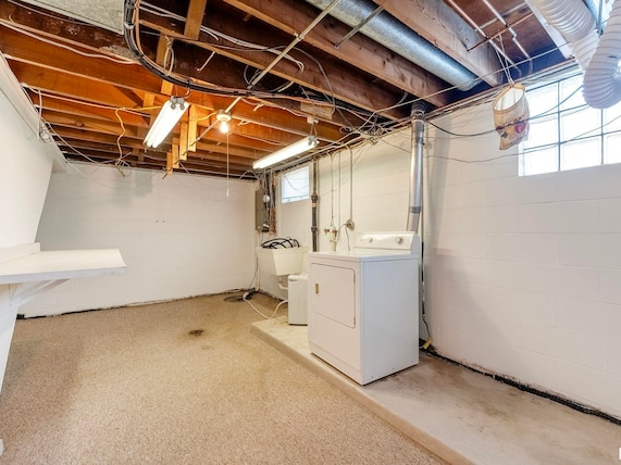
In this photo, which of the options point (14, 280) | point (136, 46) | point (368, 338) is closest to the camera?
point (14, 280)

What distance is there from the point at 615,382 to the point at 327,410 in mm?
1709

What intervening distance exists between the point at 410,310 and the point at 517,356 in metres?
0.77

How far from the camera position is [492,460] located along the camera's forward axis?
1316 millimetres

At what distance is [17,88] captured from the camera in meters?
2.07

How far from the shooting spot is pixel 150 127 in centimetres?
280

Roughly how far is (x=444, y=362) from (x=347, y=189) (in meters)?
2.12

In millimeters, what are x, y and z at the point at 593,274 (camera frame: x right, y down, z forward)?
(1711, 253, 1619)

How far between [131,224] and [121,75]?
314 cm

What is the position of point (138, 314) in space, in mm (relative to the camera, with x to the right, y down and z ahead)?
(-2435, 1170, 4132)

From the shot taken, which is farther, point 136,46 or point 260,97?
point 260,97

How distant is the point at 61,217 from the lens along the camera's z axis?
4229mm

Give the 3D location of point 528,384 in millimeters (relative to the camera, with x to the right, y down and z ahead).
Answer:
(1518, 1055, 1887)

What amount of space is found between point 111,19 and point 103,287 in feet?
13.8

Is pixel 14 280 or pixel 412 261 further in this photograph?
pixel 412 261

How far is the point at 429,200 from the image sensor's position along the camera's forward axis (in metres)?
2.53

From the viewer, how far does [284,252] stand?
4116 millimetres

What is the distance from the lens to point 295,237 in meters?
4.60

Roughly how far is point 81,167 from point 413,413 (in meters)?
5.25

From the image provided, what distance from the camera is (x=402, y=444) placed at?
5.09 ft

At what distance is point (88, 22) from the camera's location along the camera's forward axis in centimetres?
141

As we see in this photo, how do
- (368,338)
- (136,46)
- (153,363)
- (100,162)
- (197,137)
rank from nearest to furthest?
(136,46)
(368,338)
(153,363)
(197,137)
(100,162)
